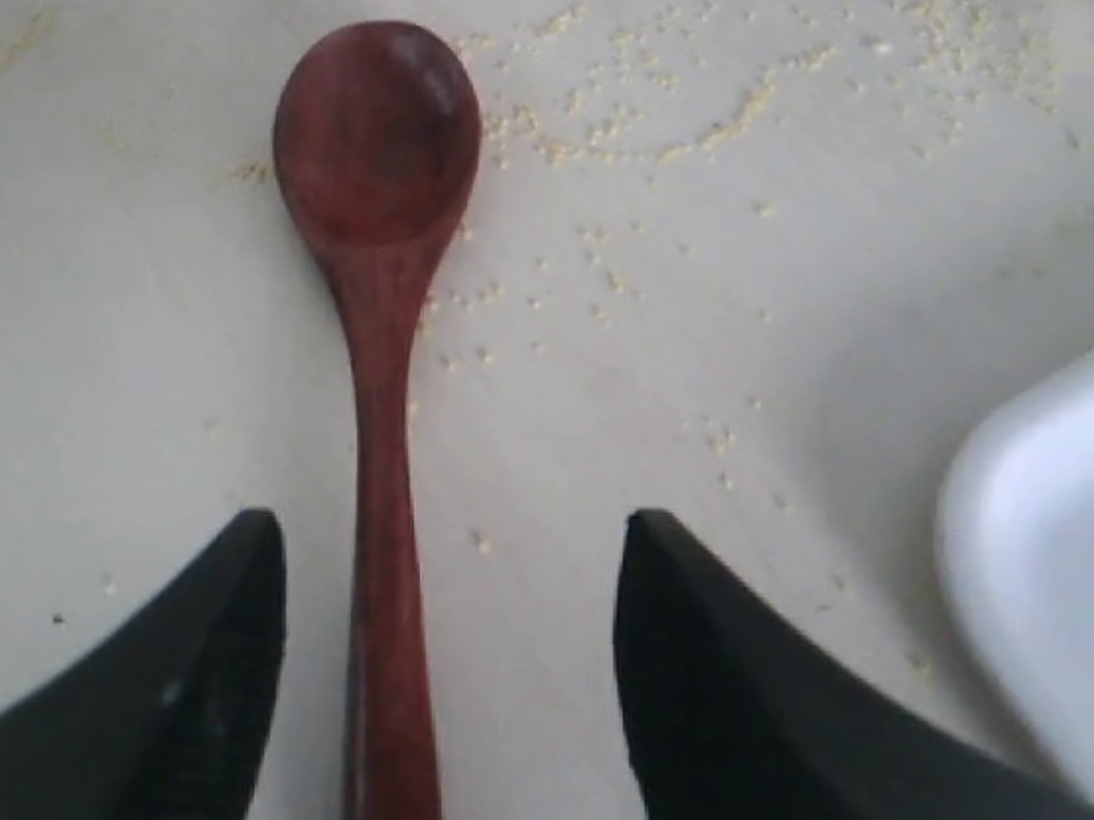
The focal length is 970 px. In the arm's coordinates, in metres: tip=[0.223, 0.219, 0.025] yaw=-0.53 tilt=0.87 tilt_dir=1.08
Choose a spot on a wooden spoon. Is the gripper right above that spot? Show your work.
Wooden spoon: pixel (377, 119)
Going straight down, the gripper lands at: (460, 642)
Gap right in the image ≈ -0.017 m
Gap up in the image ≈ 0.099 m
Image right, in the arm's axes = (cos(yaw), sin(yaw)) = (cos(-0.53), sin(-0.53)) = (0.863, -0.506)
Image up, in the arm's axes = (-sin(yaw), cos(yaw)) = (0.506, 0.863)
Move = gap right × image right + gap up × image up = -0.017 × (0.863, -0.506) + 0.099 × (0.506, 0.863) = (0.035, 0.094) m
Goal = tip + move = (0.223, 0.219) + (0.035, 0.094) = (0.258, 0.313) m
Distance to move = √(0.035² + 0.094²) = 0.100 m
Lined up (within 0.02 m)? 0.100 ≥ 0.02, so no
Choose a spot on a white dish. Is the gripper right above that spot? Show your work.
White dish: pixel (1018, 499)
Going straight down, the gripper lands at: (460, 642)
Gap right in the image ≈ 0.093 m
Gap up in the image ≈ 0.023 m
Image right, in the arm's axes = (cos(yaw), sin(yaw)) = (cos(-0.53), sin(-0.53)) = (0.863, -0.506)
Image up, in the arm's axes = (-sin(yaw), cos(yaw)) = (0.506, 0.863)
Move = gap right × image right + gap up × image up = 0.093 × (0.863, -0.506) + 0.023 × (0.506, 0.863) = (0.092, -0.027) m
Goal = tip + move = (0.223, 0.219) + (0.092, -0.027) = (0.315, 0.192) m
Distance to move = √(0.092² + (-0.027)²) = 0.096 m
Lined up (within 0.02 m)? 0.096 ≥ 0.02, so no
